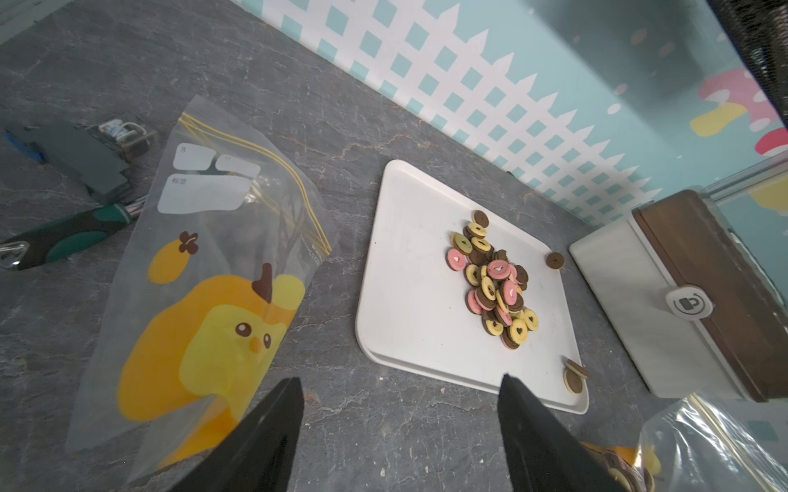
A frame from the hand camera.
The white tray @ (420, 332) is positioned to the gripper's right.
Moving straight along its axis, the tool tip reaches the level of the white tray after 0.174 meters.
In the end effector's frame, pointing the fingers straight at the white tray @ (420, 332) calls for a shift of 0.026 meters to the right and 0.144 meters down.
